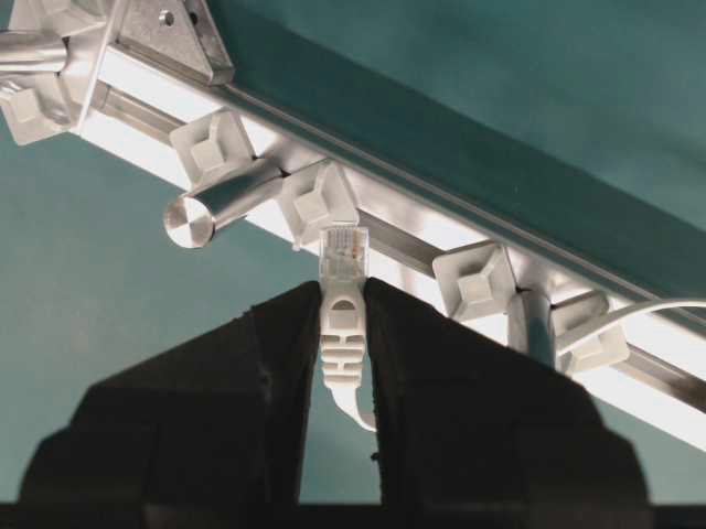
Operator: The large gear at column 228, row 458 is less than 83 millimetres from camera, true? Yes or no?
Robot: I can't answer that: there isn't a large gear in the photo.
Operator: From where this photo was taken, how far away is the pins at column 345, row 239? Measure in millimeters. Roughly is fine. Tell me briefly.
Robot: 160 millimetres.
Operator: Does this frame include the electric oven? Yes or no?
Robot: No
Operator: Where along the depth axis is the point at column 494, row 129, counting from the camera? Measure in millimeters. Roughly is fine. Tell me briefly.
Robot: Approximately 213 millimetres.
